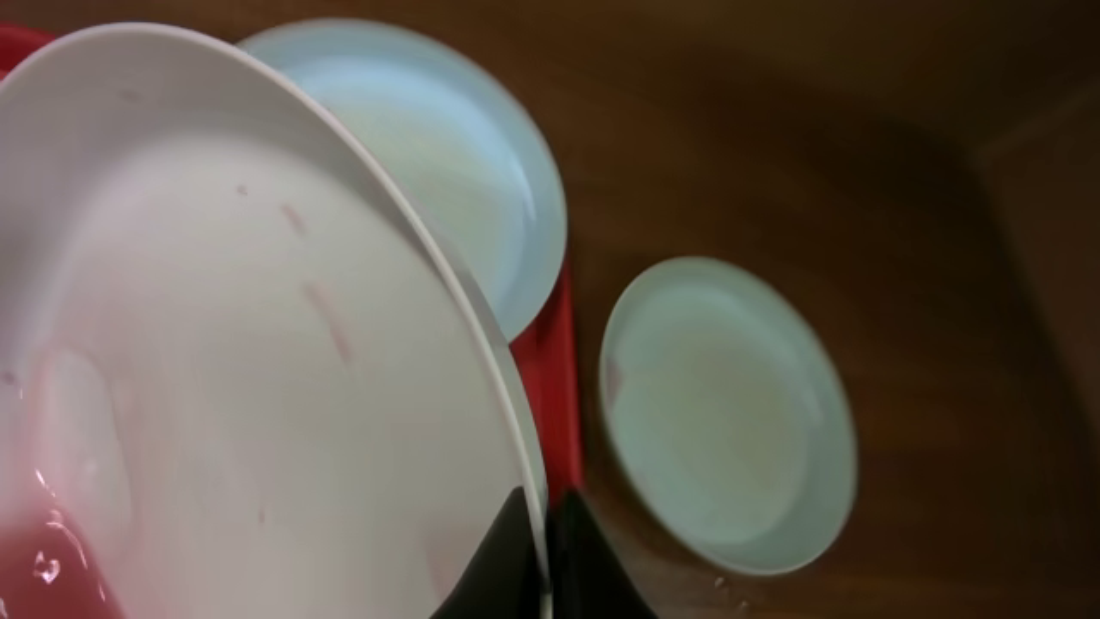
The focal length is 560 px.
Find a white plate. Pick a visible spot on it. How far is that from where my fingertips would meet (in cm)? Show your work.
Where the fingertips would meet: at (543, 512), depth ≈ 9.5 cm
White plate: at (727, 420), depth ≈ 32.6 cm
Forward = object depth − fingertip depth = 32.6 − 9.5 = 23.1 cm
Right of the fingertips ≈ 10.7 cm
Down from the fingertips ≈ 3.1 cm
Total distance = √(forward² + right² + down²) = √(23.1² + 10.7² + 3.1²) = 25.6 cm
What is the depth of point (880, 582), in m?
0.33
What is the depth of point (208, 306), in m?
0.13
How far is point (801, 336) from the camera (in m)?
0.37
